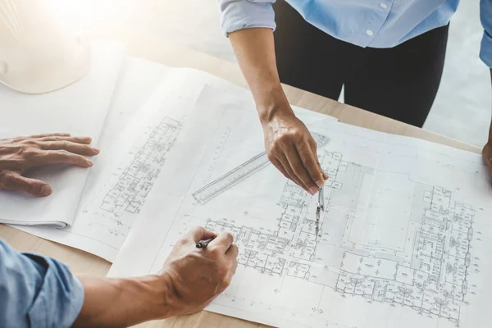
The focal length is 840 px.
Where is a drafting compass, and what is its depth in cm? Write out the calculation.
Position in the image: (319, 210)
Edge pixels: (316, 236), (321, 187)
Size in pixels = √((321 - 316)² + (236 - 187)²) = 49 px
Actual size ≈ 9.0 cm
Distance from the camera = focal length × actual size / size in pixels = 840 × 9.0 / 49 = 154.3 cm
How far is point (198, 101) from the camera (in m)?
1.696
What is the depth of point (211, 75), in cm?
176.6
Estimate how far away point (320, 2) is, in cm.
168.3
